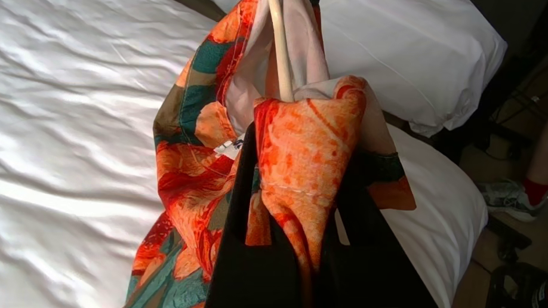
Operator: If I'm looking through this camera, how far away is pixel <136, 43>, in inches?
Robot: 23.0
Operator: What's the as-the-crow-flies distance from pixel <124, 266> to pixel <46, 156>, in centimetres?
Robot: 16.5
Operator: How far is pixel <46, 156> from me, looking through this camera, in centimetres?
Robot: 42.1
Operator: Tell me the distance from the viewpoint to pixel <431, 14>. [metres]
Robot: 1.004
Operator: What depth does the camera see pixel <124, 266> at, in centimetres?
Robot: 36.3
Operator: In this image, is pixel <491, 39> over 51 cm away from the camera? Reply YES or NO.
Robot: YES
